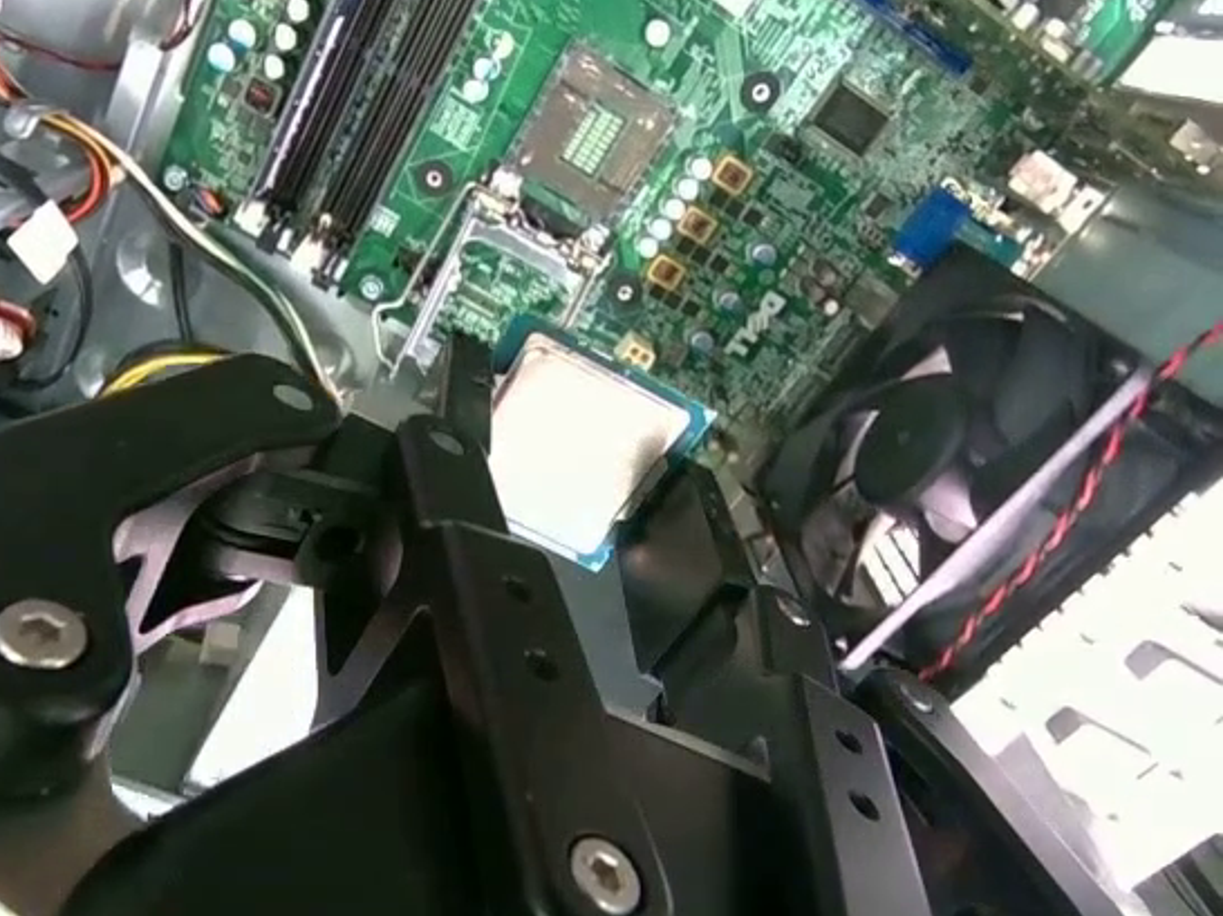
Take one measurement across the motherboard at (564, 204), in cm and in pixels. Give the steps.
Physical size: about 28.0 cm
Edges: (191, 204), (1096, 204)
Apparent size = 1096 - 191 = 905 px
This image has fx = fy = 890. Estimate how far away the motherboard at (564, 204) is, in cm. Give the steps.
Distance from the camera = focal length * physical size / apparent size = 890 * 28.0 / 905 = 27.5 cm
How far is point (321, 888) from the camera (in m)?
0.061
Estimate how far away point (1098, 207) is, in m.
0.253
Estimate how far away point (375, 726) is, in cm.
7.6
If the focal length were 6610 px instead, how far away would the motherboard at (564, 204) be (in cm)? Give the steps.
Distance from the camera = focal length * physical size / apparent size = 6610 * 28.0 / 905 = 204.5 cm
